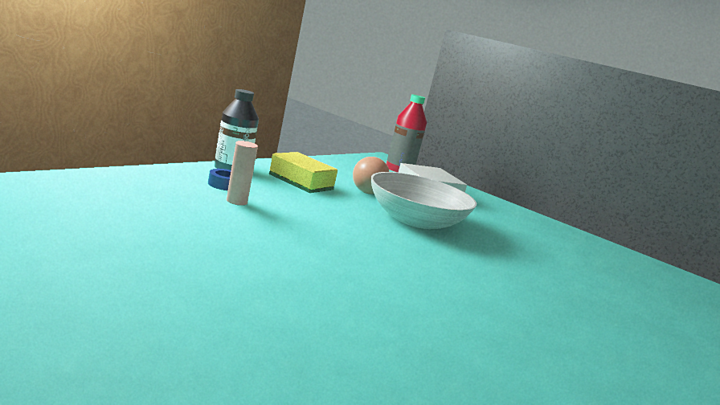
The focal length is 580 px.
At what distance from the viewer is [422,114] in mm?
1227

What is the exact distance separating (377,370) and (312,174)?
0.49m

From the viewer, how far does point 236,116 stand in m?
0.94

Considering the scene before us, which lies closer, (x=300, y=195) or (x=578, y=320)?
(x=578, y=320)

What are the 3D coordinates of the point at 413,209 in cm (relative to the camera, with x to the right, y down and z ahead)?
(8.0, 1.0, 86.9)

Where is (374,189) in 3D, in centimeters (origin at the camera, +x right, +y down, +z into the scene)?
(2.2, -2.1, 92.0)

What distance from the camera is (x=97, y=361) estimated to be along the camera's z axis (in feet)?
1.45

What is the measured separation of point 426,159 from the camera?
1.53 metres

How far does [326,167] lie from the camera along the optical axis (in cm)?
99.7

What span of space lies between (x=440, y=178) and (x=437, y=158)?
413mm

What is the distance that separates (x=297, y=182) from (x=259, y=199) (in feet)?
0.38

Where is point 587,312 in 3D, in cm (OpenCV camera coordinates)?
(29.5, 14.2, 75.3)

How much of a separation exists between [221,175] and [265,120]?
685 mm

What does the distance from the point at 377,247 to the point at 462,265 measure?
0.12m

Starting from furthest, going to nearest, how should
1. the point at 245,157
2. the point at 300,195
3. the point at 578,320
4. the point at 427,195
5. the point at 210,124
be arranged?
the point at 210,124 → the point at 427,195 → the point at 300,195 → the point at 245,157 → the point at 578,320

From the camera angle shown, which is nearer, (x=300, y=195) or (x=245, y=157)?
(x=245, y=157)

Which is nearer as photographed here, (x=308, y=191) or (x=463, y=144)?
(x=308, y=191)

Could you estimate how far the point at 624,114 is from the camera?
4.026 ft

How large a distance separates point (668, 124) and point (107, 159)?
117.5 cm

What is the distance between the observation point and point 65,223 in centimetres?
65.0

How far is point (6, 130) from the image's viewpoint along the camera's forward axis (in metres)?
1.07

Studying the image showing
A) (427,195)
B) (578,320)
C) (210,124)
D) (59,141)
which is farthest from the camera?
(210,124)

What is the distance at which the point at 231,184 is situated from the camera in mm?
828
